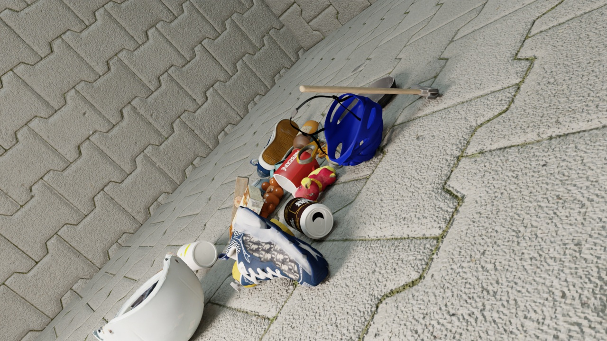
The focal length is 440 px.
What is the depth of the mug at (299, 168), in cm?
117.4
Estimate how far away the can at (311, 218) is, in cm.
91.6
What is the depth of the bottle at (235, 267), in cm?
93.8
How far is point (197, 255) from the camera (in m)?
1.224
